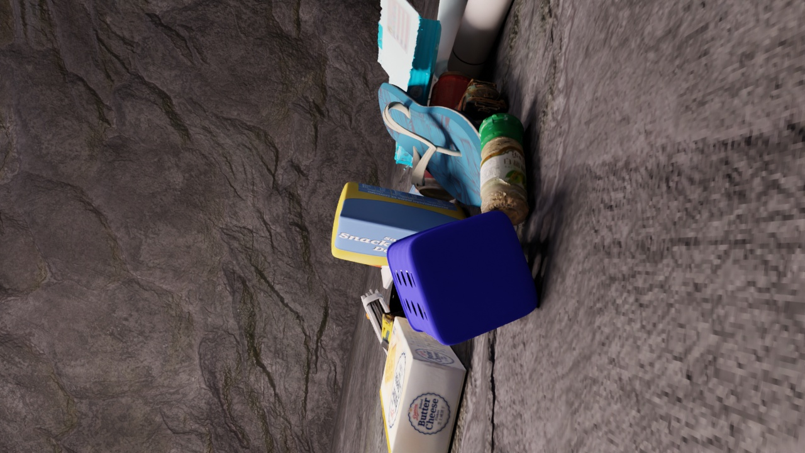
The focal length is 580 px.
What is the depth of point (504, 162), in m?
0.484
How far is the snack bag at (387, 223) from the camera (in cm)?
70.5
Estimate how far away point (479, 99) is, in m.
0.645
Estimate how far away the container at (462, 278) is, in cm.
45.7
